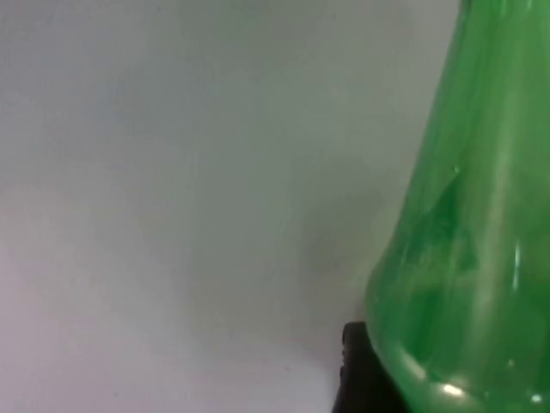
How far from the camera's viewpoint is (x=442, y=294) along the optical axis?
0.117 meters

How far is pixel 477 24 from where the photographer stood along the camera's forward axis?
10.4 cm

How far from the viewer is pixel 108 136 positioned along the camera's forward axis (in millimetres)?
110

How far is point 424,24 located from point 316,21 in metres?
0.021

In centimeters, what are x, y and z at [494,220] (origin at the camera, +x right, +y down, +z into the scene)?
(4.7, 0.1, 11.5)

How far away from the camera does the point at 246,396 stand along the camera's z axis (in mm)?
129

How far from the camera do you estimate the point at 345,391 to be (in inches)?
3.47

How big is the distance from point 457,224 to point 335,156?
0.101 feet

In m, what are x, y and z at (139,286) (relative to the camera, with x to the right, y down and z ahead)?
(-0.031, 0.016, 0.120)

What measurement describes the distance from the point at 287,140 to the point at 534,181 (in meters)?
0.054

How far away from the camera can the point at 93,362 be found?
125mm

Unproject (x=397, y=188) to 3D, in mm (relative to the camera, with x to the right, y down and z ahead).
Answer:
(25, -6, 113)

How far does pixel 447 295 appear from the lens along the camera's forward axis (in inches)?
4.62

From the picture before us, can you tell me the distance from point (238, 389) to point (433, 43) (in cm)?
8.9

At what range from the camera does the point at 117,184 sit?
113 millimetres

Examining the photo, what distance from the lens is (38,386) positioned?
0.127 meters

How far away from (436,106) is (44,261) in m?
0.091
